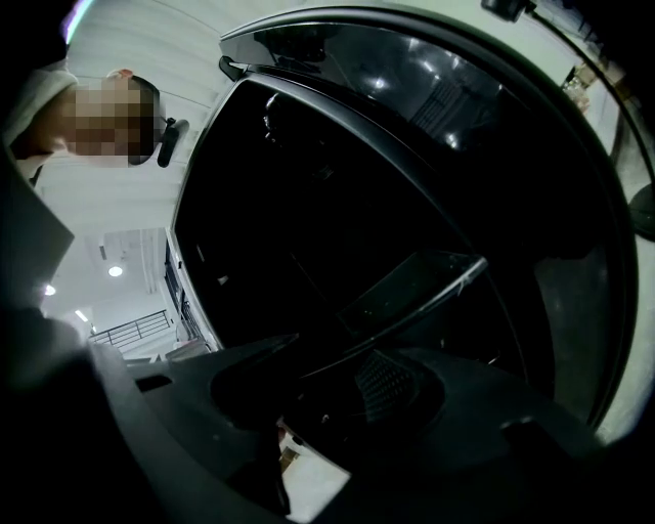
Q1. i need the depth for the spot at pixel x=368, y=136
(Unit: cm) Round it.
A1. About 8 centimeters from the camera.

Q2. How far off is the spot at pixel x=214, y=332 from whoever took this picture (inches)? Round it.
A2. I'd estimate 8 inches.

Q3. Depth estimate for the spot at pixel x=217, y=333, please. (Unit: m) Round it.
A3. I'd estimate 0.20 meters.

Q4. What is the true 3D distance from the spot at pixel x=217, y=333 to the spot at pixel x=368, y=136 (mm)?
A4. Straight line: 308 millimeters.

